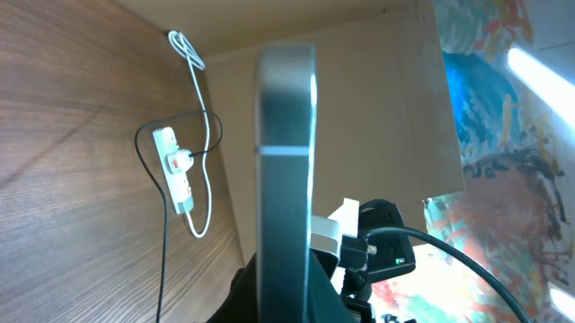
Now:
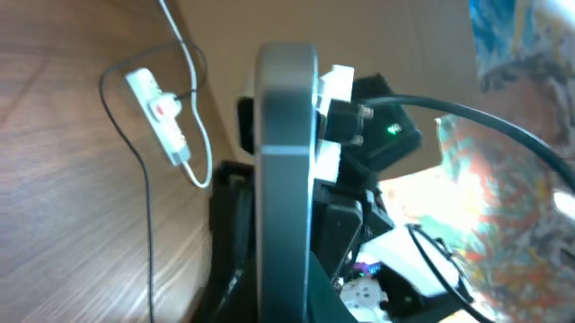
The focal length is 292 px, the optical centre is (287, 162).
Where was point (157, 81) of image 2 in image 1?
[177, 139]
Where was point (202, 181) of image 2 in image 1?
[200, 232]
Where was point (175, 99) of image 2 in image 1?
[190, 155]
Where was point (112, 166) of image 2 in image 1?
[126, 208]
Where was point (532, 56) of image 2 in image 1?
[520, 150]
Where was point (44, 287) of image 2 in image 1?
[48, 310]
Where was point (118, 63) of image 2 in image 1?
[152, 122]
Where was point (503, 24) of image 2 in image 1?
[492, 119]
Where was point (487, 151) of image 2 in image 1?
[480, 235]
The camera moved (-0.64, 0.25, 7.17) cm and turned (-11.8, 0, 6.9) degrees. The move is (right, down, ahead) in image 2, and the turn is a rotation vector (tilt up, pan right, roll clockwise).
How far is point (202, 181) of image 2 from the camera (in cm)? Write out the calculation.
In image 1: (200, 232)
Lens distortion: small
Without the rotation = (200, 232) rotated by (11.8, 0, -6.9) degrees = (208, 180)
Disparity in x = 208 - 202 = 6 px, too small to triangulate
Estimated depth ≈ 72.6 cm
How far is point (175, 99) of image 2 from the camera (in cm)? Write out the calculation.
In image 1: (190, 155)
Lens distortion: small
Without the rotation = (190, 155) rotated by (11.8, 0, -6.9) degrees = (184, 106)
Disparity in x = 184 - 175 = 9 px, too small to triangulate
Estimated depth ≈ 59.0 cm
